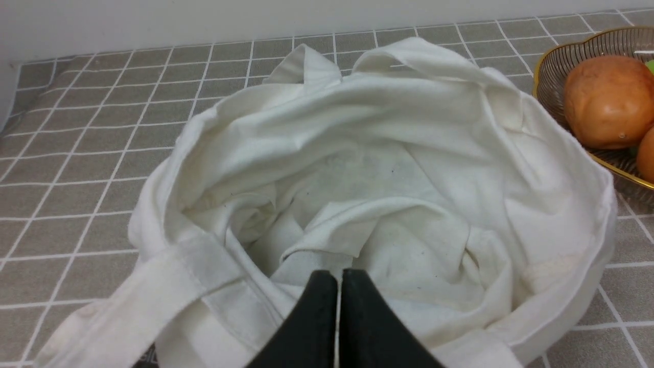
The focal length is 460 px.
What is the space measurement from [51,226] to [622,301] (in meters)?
0.39

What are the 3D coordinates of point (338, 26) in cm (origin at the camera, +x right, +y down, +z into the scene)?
(1.1, -19.7, 55.6)

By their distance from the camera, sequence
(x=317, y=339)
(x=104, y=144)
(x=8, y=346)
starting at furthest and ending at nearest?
(x=104, y=144) > (x=8, y=346) > (x=317, y=339)

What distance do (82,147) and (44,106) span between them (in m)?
0.10

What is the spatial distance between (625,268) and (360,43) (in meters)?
0.36

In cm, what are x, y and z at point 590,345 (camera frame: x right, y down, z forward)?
(13.6, 8.1, 24.2)

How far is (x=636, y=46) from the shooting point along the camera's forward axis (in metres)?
0.43

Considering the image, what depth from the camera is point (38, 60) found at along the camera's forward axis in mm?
570

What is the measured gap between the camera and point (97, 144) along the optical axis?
429 mm

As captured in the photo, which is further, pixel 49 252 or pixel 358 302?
pixel 49 252

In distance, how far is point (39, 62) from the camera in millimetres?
562

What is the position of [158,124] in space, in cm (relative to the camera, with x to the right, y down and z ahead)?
(-16.5, -6.3, 44.8)

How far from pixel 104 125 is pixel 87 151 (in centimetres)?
4.0

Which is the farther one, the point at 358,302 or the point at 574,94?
the point at 574,94

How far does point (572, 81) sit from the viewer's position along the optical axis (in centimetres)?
35.0

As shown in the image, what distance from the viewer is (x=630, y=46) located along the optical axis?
1.406 ft

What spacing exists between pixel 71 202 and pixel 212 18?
0.926 feet

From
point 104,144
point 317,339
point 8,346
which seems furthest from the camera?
point 104,144

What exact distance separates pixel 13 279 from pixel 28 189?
0.10 metres

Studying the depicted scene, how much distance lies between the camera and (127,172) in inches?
15.59

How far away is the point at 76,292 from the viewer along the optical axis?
30.5 cm

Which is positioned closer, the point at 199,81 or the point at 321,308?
the point at 321,308

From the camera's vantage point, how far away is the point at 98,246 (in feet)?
1.10
